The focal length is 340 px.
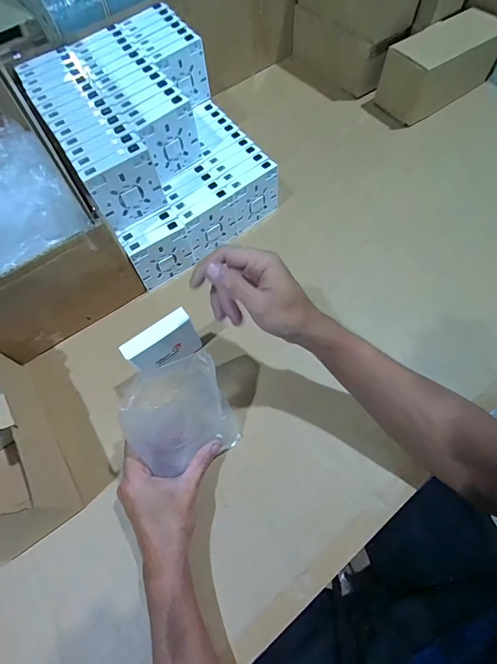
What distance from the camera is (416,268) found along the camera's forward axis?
21.34 inches

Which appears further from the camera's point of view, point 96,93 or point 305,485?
point 96,93

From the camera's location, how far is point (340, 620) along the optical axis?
0.417 meters

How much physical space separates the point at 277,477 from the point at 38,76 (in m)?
0.627

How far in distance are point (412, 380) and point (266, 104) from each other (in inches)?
24.61

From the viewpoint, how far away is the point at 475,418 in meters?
0.340

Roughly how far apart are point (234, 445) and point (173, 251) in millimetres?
280

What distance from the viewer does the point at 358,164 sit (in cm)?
56.4

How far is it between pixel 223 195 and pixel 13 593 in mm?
533

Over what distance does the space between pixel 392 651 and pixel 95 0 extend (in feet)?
10.030

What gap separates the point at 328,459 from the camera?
41.3cm

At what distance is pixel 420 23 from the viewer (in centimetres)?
61.8

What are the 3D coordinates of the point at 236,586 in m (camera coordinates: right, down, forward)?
(-0.013, 0.265, 0.357)

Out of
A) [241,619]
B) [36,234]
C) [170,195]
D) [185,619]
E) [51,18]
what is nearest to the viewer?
[185,619]

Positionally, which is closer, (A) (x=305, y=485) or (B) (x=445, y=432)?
(B) (x=445, y=432)

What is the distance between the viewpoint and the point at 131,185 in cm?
43.2

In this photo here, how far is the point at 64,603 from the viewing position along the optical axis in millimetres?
364

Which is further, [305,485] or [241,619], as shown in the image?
[305,485]

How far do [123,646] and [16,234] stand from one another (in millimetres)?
500

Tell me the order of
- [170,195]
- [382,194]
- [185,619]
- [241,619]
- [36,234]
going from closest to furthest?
[185,619] < [241,619] < [36,234] < [170,195] < [382,194]

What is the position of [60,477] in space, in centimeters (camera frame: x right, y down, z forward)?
(-22.6, 17.5, 41.2)

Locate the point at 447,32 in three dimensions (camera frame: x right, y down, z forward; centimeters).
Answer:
(35.5, -53.3, 61.2)

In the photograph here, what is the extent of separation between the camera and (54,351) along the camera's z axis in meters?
0.488
